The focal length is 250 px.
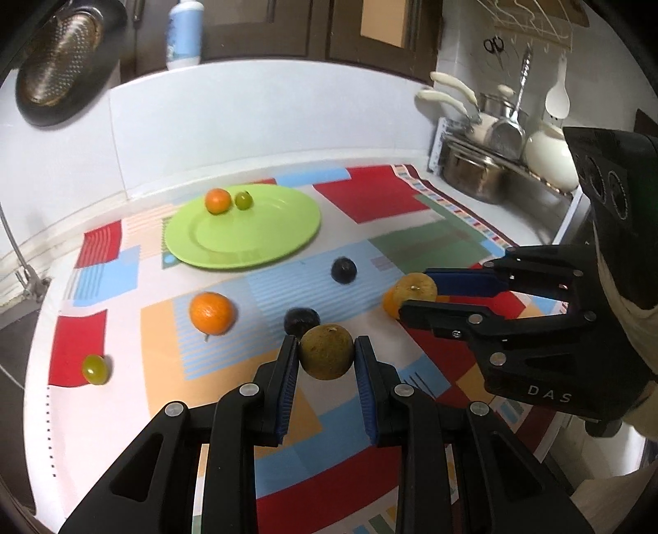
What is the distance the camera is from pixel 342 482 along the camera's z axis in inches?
5.04

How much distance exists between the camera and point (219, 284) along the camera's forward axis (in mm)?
253

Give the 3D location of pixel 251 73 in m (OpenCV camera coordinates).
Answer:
(-0.121, -0.332, 0.294)

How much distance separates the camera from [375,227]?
0.358 metres

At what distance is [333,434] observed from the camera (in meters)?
0.155

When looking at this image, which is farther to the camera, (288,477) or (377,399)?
(288,477)

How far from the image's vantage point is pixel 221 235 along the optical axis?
312 mm

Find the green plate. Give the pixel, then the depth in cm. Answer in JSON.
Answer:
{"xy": [242, 226], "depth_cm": 33.0}

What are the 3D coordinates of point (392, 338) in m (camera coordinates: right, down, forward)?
(0.060, 0.055, 0.220)

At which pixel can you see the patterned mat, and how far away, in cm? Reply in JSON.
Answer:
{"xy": [212, 373], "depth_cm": 18.0}

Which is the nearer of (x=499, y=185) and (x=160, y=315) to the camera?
(x=160, y=315)

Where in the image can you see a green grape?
(96, 369)

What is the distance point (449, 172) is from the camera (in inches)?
21.46

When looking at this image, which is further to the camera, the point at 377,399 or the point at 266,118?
the point at 266,118

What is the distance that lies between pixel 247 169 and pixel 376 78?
32.7 cm

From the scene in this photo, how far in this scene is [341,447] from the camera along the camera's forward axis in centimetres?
14.8

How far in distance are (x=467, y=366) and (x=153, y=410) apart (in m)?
0.275

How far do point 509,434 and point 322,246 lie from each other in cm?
28.6

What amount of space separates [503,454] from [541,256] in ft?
0.448

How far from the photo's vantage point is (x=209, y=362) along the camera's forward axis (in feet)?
0.615

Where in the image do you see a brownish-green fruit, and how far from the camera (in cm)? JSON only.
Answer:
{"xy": [326, 352], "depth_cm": 11.0}
